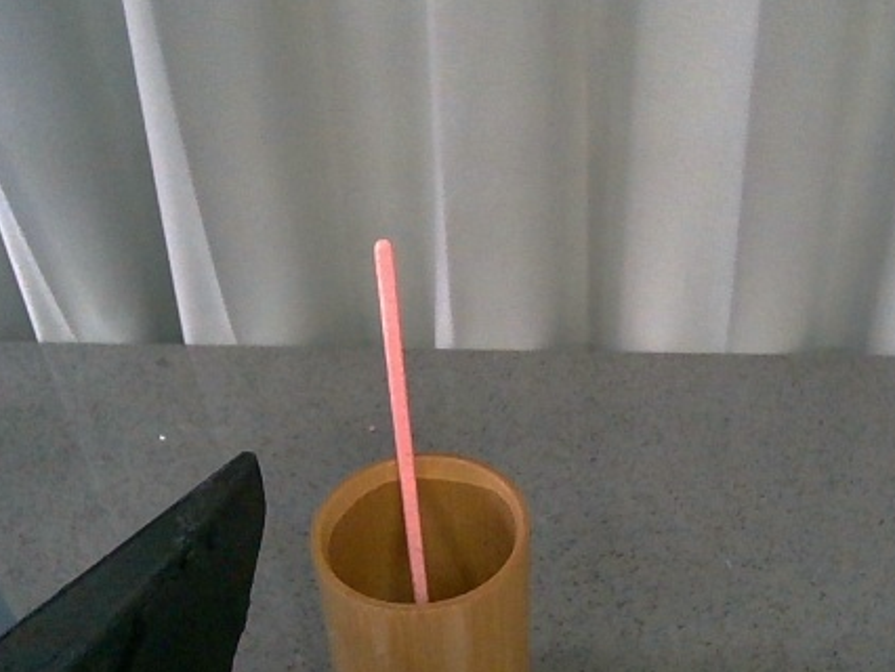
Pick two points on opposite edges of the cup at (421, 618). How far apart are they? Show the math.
Real size ≈ 7.5 cm
Endpoints: (324, 618), (528, 618)
Size in pixels = 528 - 324 = 204 px
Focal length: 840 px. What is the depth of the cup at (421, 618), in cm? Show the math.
Distance = focal length × real size / size in pixels = 840 × 7.5 / 204 = 30.9 cm
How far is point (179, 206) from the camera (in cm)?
58.7
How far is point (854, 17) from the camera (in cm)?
52.2
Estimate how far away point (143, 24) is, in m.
0.512
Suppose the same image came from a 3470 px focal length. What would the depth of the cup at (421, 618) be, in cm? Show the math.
Distance = focal length × real size / size in pixels = 3470 × 7.5 / 204 = 127.6 cm
